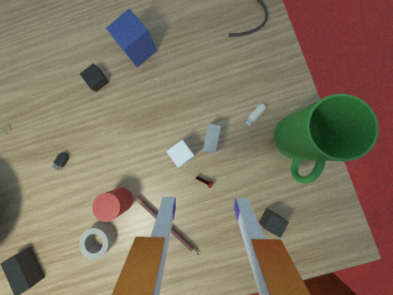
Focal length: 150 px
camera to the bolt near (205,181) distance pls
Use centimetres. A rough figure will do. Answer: 27
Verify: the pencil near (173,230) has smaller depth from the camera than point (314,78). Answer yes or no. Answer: yes
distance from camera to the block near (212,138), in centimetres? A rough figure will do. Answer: 25
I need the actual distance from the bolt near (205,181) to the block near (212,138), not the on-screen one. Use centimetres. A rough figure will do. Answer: 8
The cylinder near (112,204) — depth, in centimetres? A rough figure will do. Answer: 24
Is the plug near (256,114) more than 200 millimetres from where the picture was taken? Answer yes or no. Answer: yes
